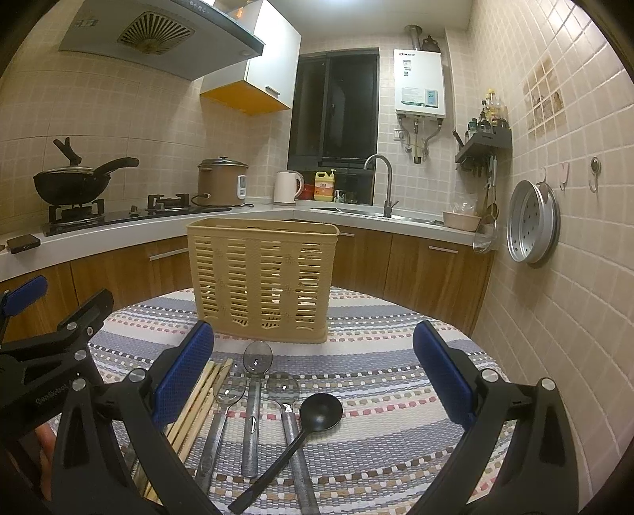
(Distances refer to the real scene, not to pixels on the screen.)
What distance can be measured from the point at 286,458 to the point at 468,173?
61.58 inches

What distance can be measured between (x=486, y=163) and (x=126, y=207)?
185.6 cm

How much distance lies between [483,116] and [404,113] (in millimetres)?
677

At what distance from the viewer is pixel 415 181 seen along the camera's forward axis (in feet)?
4.945

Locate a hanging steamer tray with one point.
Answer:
[533, 222]

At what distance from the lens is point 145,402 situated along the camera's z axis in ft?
0.167

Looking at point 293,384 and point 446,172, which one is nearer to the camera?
point 293,384

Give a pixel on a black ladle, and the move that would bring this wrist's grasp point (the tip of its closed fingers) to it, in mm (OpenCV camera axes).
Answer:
(313, 416), offset (-4, 100, 51)

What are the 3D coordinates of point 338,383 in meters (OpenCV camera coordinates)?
(0.024, 0.135, 0.240)

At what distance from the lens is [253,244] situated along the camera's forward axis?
0.266 metres

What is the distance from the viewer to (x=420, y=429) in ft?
0.568

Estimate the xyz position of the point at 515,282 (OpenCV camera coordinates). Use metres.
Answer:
(0.719, 0.084, 0.661)

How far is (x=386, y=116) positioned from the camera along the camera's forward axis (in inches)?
57.83

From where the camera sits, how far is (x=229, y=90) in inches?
42.76

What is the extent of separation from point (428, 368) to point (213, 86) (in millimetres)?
1535

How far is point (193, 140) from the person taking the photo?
1.157 m

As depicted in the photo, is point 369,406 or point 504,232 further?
point 504,232

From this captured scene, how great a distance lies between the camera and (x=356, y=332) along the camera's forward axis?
341 mm

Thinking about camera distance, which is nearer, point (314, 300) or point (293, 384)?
point (293, 384)

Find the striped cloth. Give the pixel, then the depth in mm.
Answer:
(377,376), 251 mm
